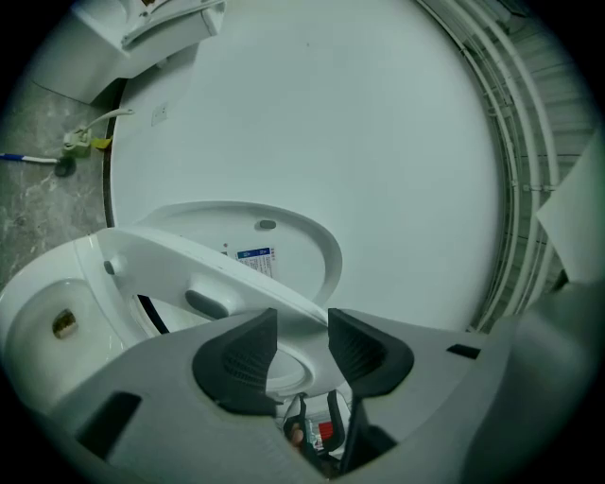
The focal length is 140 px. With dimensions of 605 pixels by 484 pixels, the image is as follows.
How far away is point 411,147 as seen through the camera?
1.295 feet

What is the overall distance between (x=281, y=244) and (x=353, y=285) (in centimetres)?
30.3

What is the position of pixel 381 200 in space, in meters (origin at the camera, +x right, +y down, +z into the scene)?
(0.261, -0.129, 0.430)

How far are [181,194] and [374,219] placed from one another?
23.69 inches

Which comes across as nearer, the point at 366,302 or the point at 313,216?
the point at 313,216

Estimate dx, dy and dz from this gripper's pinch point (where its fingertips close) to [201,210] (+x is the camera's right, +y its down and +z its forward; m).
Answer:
(-0.233, -0.119, 0.168)

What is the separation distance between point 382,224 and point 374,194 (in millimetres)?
107

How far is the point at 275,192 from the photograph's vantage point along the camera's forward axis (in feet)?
1.242

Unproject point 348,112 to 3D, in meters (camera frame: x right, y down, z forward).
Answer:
(0.145, -0.402, 0.353)

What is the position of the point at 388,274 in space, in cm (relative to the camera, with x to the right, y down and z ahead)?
(33.5, 13.8, 50.4)

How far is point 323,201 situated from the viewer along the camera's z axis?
40.6 centimetres

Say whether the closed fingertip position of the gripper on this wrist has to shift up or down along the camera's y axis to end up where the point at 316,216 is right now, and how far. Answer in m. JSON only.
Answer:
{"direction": "up", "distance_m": 0.119}

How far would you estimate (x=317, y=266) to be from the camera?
0.428 metres

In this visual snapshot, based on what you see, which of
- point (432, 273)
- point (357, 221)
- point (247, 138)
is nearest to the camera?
point (247, 138)

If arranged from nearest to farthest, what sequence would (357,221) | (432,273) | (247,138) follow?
(247,138) → (357,221) → (432,273)

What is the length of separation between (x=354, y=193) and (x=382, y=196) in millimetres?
108

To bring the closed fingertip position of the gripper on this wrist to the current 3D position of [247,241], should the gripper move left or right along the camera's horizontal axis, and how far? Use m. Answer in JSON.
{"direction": "left", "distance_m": 0.146}

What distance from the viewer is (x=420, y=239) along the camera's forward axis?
0.502 meters

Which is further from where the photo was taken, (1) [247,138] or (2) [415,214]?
(2) [415,214]

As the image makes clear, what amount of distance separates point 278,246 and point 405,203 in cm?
46.7

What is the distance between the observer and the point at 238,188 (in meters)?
0.362

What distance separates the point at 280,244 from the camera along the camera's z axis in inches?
14.61

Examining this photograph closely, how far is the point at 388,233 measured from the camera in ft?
1.514

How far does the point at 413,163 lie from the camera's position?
0.412 meters

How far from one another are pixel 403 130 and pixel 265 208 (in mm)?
552

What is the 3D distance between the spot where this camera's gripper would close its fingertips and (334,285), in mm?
337

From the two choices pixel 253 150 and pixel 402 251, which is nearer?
pixel 253 150
